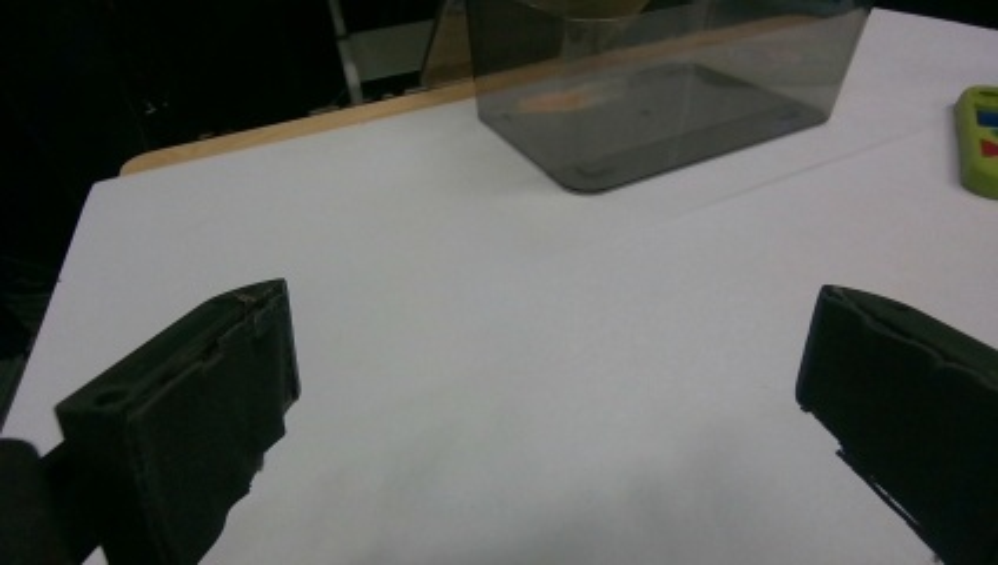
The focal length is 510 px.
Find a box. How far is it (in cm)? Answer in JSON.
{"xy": [631, 88], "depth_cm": 27.8}
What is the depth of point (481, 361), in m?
0.216
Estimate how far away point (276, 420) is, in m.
0.080
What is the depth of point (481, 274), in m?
0.260
